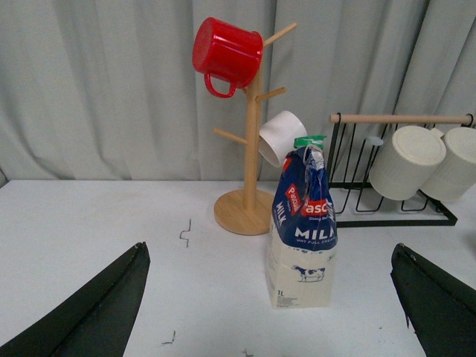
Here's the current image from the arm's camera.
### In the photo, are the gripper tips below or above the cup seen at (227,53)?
Below.

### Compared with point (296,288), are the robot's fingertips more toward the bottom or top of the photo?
Top.

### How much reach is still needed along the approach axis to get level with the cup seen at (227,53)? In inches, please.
12.3

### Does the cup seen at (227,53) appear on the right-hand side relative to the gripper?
No.

